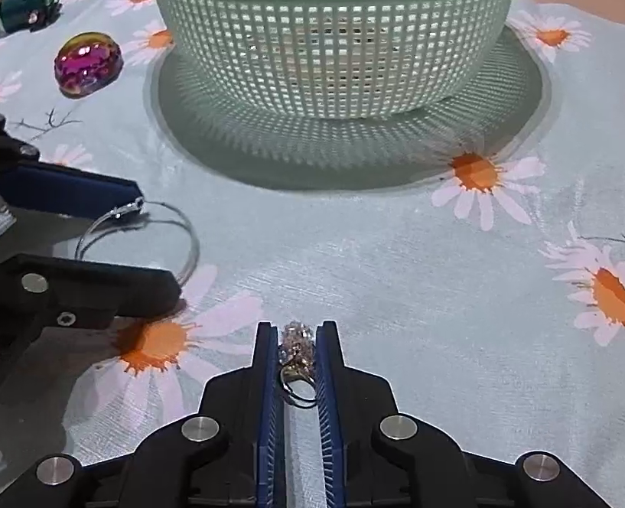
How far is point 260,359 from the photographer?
0.105 m

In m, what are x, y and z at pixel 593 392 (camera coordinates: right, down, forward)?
(0.079, 0.040, 0.112)

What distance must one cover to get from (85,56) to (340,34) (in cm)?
16.9

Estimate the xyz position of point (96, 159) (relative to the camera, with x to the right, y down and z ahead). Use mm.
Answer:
(-96, -41, 192)

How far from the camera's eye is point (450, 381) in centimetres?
12.1

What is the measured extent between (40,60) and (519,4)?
340 mm

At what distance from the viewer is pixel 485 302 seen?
13.7 cm

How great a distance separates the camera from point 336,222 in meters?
0.163

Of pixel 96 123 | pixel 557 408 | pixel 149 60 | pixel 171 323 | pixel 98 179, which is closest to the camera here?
pixel 557 408

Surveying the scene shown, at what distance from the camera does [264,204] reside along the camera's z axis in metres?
0.171

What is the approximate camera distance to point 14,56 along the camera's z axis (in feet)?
0.938

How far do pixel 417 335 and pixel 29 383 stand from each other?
0.118m

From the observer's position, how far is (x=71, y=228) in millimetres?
167

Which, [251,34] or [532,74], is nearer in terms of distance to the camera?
[251,34]

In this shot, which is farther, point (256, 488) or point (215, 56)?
point (215, 56)

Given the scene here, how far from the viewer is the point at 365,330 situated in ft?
0.440

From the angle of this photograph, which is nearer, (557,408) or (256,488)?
(256,488)

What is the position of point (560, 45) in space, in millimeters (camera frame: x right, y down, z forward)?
(150, -121, 233)

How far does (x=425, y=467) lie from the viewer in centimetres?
7.2

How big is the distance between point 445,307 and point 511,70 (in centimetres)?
15.2

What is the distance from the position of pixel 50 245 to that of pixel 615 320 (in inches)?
7.90

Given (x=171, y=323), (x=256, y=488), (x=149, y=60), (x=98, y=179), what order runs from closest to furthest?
(x=256, y=488) → (x=171, y=323) → (x=98, y=179) → (x=149, y=60)

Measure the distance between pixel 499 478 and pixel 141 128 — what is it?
20.0cm
